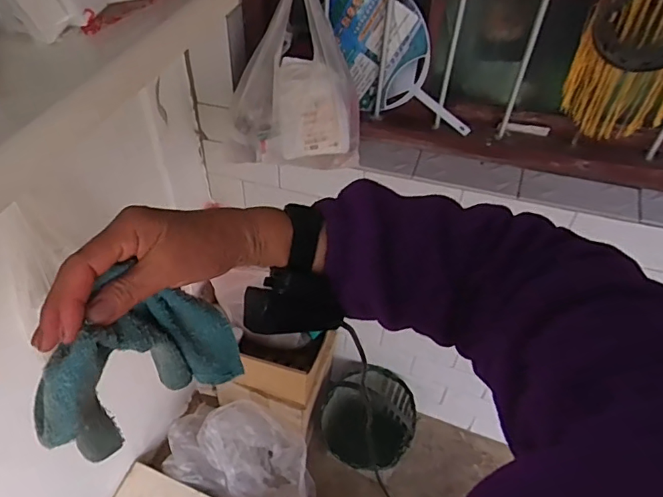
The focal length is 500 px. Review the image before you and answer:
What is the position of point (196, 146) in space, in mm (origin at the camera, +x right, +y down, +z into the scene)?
(-333, -249, 1183)

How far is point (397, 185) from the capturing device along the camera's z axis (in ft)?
3.569

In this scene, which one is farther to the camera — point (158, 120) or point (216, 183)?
point (216, 183)

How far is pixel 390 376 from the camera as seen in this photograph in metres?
1.564

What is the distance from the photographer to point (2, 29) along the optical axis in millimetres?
469

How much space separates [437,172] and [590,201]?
0.917 ft

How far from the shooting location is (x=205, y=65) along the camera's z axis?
1.035 m

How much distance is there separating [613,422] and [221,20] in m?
0.940

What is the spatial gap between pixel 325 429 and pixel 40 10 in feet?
4.256

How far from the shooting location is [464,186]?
107.6cm

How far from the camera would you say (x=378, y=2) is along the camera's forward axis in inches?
39.31

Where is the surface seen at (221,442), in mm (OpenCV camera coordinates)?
(-289, 502, 1260)

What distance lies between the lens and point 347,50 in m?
1.092

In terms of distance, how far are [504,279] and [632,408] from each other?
12.6cm

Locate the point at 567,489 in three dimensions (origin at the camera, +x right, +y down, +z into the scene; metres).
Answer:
(0.102, 0.107, 0.245)

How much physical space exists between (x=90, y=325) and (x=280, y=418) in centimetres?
114.1

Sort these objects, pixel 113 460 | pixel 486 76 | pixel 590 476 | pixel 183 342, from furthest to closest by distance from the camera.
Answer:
pixel 113 460 → pixel 486 76 → pixel 183 342 → pixel 590 476

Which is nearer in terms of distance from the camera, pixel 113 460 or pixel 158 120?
pixel 158 120

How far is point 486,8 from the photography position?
1005mm

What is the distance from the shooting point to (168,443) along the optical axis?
1316 millimetres

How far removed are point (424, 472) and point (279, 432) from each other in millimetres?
511

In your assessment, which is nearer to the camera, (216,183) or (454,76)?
(454,76)

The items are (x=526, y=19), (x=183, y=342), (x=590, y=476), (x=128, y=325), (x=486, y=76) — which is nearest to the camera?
(x=590, y=476)
